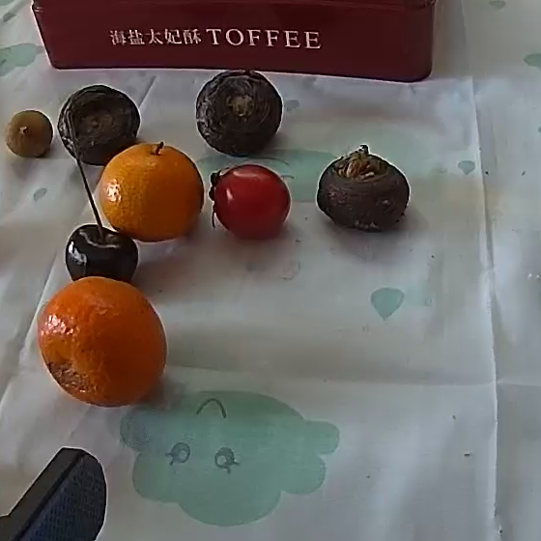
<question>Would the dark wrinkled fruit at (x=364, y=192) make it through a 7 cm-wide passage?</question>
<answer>yes</answer>
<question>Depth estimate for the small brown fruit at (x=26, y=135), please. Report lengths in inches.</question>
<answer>about 10 in</answer>
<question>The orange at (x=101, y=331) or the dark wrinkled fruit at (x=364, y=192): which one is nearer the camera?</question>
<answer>the orange</answer>
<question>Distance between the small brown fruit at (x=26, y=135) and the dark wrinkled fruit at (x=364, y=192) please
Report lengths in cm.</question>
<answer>about 17 cm</answer>
